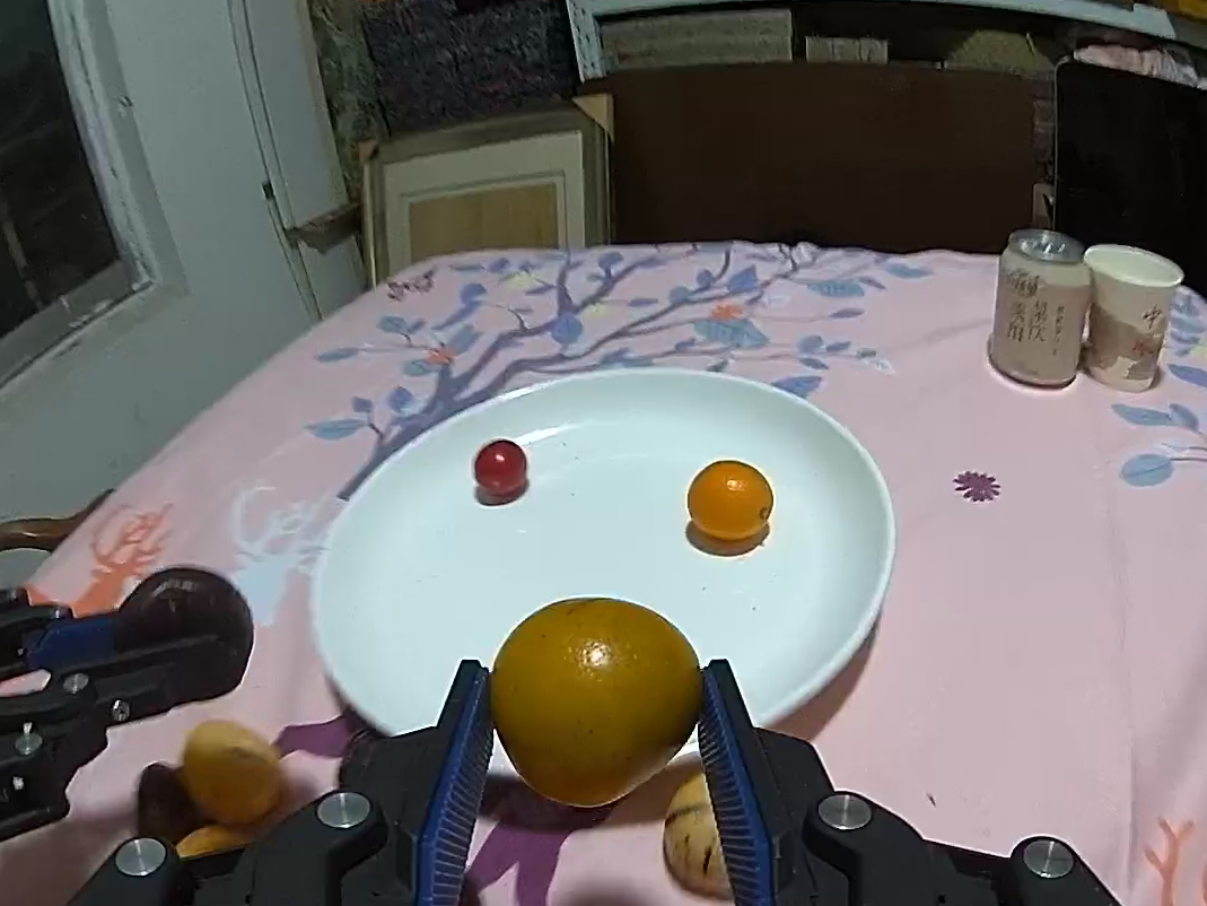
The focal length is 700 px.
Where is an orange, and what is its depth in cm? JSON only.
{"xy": [727, 496], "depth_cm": 29.2}
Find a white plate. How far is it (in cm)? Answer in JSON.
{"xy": [426, 573], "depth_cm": 33.0}
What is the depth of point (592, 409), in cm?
39.5
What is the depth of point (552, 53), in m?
1.292
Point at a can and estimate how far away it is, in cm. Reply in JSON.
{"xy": [1041, 297], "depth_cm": 35.2}
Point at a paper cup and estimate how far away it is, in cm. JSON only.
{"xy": [1135, 282], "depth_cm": 32.0}
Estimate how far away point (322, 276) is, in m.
1.556
